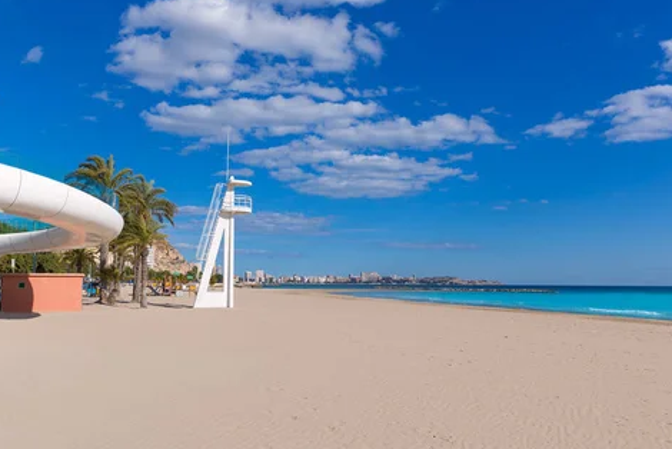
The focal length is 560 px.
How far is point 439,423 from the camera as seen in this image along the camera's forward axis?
7.37 meters

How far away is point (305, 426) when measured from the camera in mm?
7047

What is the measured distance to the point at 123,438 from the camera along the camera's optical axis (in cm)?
634

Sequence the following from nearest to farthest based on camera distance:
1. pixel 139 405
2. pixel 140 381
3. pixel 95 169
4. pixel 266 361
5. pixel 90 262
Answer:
pixel 139 405 < pixel 140 381 < pixel 266 361 < pixel 95 169 < pixel 90 262

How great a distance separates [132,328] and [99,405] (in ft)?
39.5

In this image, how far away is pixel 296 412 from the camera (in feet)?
25.4

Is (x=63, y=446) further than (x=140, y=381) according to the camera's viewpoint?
No

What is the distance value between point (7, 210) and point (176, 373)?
9.74 metres

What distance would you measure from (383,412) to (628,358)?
9.71 meters

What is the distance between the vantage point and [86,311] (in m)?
27.9

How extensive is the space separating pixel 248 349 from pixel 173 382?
179 inches

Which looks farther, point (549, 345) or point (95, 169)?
point (95, 169)

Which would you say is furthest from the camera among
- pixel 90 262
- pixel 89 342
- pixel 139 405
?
pixel 90 262

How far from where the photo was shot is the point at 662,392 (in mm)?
10043

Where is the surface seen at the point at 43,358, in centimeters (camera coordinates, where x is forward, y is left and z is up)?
(1178, 634, -290)

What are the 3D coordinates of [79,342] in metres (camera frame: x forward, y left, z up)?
(14.70, 6.92, -3.18)

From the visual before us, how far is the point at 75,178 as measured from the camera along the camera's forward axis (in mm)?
34873

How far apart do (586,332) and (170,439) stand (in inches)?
793

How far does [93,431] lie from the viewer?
6.57m

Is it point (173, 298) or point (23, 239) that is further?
point (173, 298)

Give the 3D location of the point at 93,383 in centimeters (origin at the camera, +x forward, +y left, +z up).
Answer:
(930, 414, -272)

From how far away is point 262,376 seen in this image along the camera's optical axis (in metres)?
10.3

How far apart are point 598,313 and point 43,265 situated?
5334 cm
